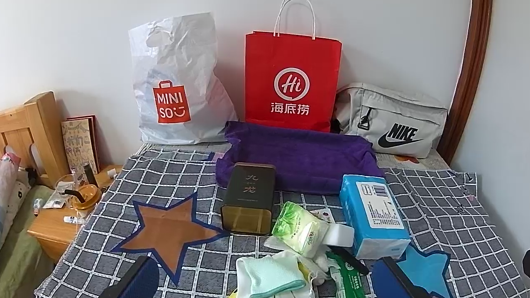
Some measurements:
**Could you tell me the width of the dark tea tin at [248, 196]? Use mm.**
Around 77 mm

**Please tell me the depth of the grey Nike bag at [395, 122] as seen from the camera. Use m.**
Around 0.609 m

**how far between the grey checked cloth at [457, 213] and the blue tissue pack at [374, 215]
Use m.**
Around 0.281 m

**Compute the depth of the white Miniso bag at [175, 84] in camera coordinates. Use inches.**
Around 19.5 in

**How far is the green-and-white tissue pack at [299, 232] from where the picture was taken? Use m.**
Around 0.341 m

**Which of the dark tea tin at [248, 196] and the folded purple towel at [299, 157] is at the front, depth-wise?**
The dark tea tin

